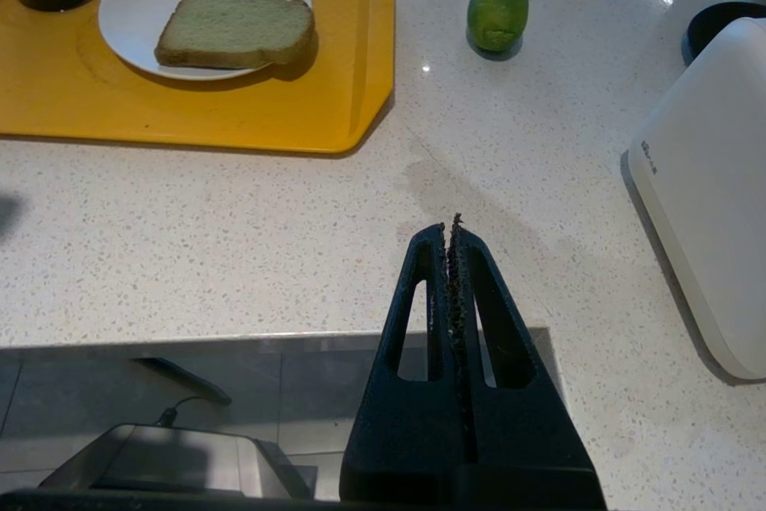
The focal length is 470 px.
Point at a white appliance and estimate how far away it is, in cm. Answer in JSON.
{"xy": [748, 162], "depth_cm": 30.7}
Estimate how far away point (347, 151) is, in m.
0.429
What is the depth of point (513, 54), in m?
0.512
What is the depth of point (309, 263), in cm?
37.4
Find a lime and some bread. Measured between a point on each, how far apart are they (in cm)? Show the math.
Lime: pixel (490, 24), depth: about 47.0 cm
Bread: pixel (223, 34), depth: about 43.7 cm
Difference in the image plane: about 25.6 cm
Depth difference = 47.0 - 43.7 = 3.3 cm
Straight-line distance = sqrt(difference in the image plane^2 + depth difference^2) = sqrt(25.6^2 + 3.3^2) = 25.8 cm
